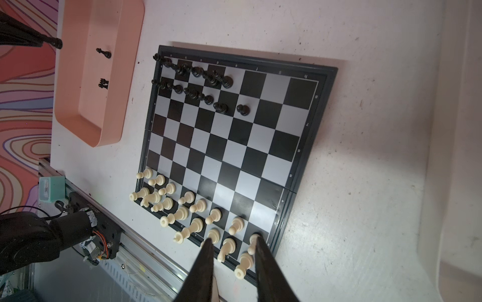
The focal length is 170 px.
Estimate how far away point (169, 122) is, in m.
0.26
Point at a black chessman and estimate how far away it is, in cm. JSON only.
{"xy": [241, 108], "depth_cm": 19.9}
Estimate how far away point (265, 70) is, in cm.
19.4
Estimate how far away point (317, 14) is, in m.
0.19
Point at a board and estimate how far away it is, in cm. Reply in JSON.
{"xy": [233, 157], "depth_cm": 21.5}
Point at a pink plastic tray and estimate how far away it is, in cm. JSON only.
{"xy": [103, 24], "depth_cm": 34.8}
